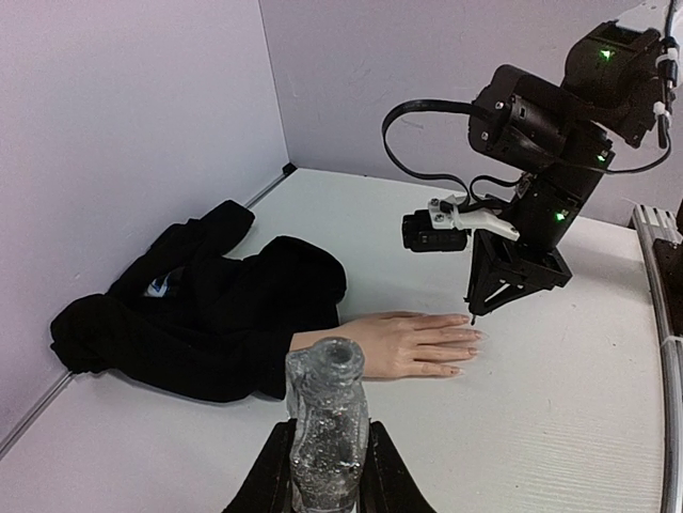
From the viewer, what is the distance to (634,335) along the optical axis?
33.5 centimetres

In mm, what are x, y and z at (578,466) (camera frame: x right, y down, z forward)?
(231, 203, 244)

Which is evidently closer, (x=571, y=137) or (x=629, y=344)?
(x=571, y=137)

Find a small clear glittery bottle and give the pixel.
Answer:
[328, 429]

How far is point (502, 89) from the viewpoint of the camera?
0.216 metres

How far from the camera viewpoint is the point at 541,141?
21.2 centimetres

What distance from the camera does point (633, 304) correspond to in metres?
0.370

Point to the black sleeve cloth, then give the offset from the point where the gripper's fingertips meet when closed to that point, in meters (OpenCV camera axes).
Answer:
[215,310], offset (-0.137, 0.020, 0.313)

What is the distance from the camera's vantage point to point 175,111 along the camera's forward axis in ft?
1.755

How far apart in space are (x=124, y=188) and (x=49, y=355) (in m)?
0.278

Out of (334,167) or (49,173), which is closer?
(49,173)

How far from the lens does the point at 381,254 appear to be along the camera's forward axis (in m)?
0.527

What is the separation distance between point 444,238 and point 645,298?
1.184 ft

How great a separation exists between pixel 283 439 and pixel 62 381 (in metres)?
0.524

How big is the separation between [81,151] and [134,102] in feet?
0.373

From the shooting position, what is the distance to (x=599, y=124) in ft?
0.688

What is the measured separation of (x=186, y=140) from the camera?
0.571m

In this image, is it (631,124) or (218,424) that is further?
(218,424)

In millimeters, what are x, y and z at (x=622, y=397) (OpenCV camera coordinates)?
(313, 159, 282)
